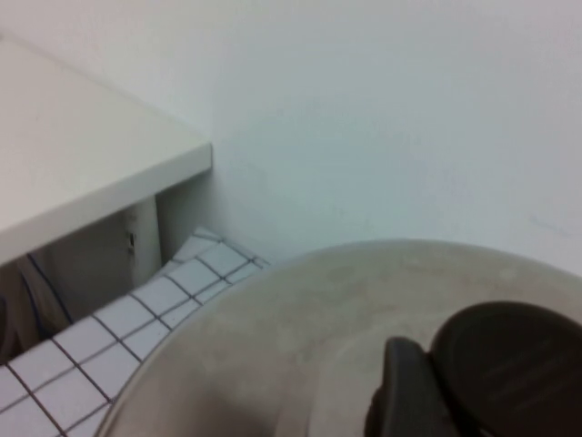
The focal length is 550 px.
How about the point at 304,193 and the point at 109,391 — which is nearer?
the point at 109,391

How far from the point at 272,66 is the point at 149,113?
0.657 ft

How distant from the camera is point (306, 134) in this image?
493 millimetres

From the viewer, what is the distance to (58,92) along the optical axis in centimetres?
64.9

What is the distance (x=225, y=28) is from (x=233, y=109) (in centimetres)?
7.6

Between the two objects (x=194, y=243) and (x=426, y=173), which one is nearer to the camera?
(x=426, y=173)

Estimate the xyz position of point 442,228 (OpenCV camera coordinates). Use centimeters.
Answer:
(12.2, -0.2, 44.0)

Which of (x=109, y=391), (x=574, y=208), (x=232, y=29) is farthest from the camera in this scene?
(x=232, y=29)

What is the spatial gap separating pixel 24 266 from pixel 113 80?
0.623 meters

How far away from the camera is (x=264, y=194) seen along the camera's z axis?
56.6 cm

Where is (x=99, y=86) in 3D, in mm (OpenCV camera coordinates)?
(-228, -174, 670)

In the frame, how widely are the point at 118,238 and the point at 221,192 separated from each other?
164 millimetres

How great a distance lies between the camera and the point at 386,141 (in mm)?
441

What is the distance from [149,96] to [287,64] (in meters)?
0.217

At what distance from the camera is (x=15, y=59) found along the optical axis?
2.336 feet

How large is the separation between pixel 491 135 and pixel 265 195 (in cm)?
24.6

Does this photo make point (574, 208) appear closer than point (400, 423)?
No

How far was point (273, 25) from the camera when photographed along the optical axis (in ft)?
1.532

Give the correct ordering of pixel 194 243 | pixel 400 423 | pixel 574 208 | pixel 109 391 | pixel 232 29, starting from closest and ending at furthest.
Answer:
pixel 400 423 → pixel 574 208 → pixel 109 391 → pixel 232 29 → pixel 194 243

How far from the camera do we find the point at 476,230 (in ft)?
1.383

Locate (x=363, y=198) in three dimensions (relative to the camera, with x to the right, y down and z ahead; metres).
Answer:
(0.065, -0.028, 0.481)

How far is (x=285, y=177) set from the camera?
1.756ft

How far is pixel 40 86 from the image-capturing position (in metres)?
0.659
